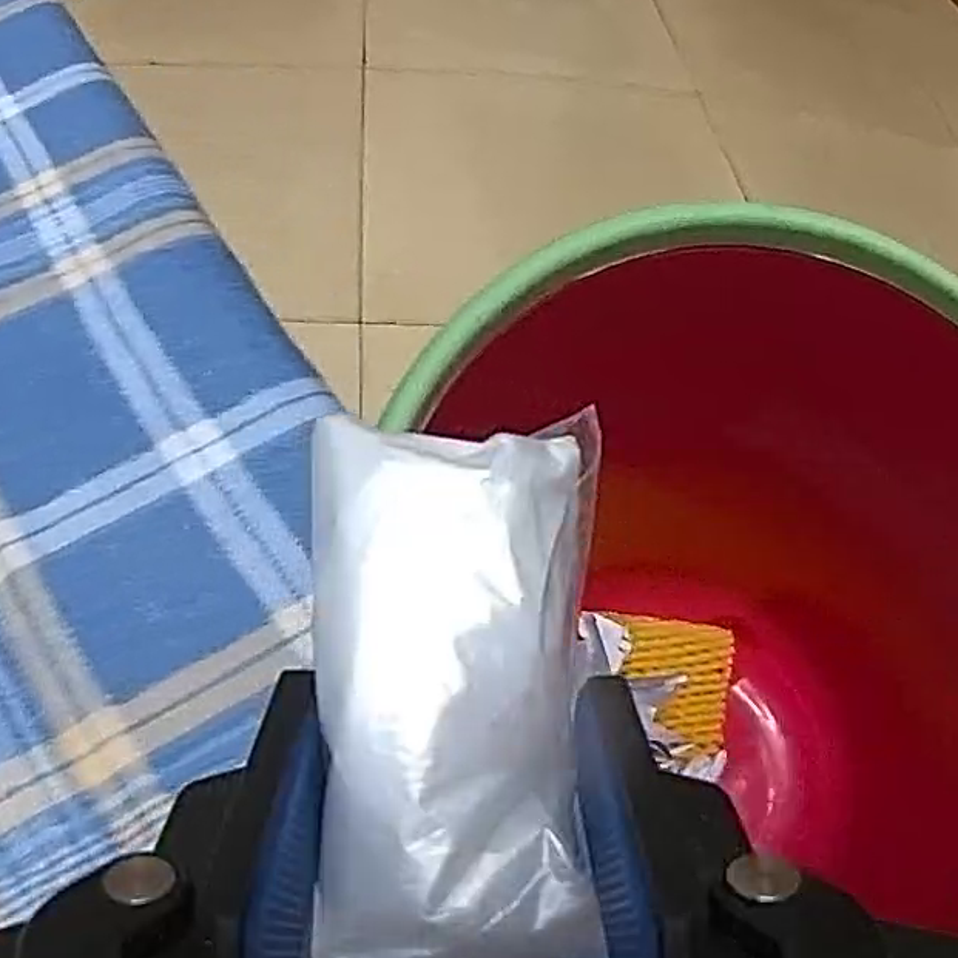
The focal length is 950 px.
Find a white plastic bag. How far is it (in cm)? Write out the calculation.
Position in the image: (446, 546)
Opposite edges: (318, 698), (573, 698)
Span in the image = 573 - 318 = 255 px
Real span ≈ 3.1 cm
Depth = focal length * real span / span in the image = 950 * 3.1 / 255 = 11.5 cm
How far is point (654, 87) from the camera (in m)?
1.328
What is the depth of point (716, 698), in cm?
45.3
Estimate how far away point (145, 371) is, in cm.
20.7
